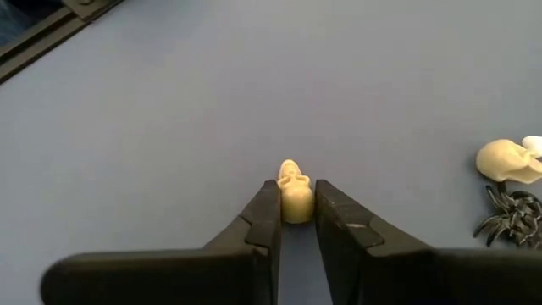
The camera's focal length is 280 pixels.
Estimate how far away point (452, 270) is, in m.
0.04
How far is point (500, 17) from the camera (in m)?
0.14
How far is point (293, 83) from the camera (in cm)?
13.3
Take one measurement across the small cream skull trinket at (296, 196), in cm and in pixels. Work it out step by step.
True size ≈ 2.6 cm
Opposite edges: (291, 159), (300, 223)
Size in pixels = √((300 - 291)² + (223 - 159)²) = 65 px
